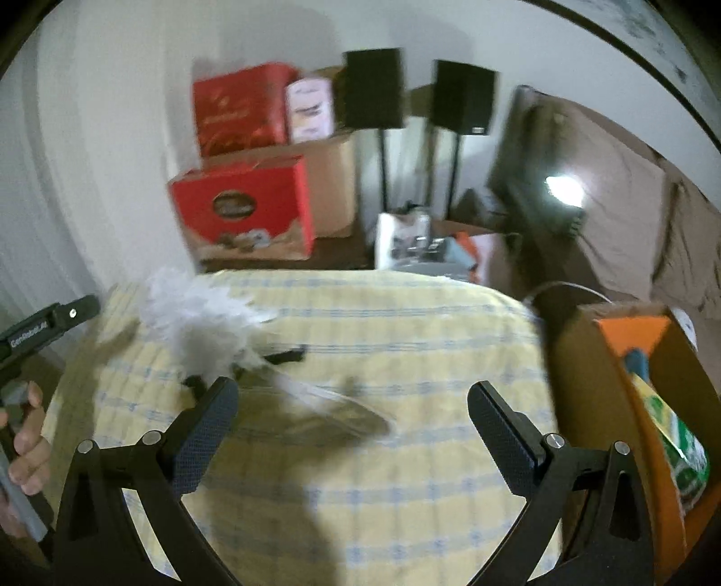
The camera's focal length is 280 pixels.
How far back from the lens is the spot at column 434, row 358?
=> 25.3 cm
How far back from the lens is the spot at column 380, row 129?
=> 60.1 cm
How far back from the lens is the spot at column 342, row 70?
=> 58.2 cm
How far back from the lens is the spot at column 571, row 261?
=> 40.8 cm
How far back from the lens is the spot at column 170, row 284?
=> 23.9 cm
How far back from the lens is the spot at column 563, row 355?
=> 23.6 cm
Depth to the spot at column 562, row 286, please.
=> 37.6 cm
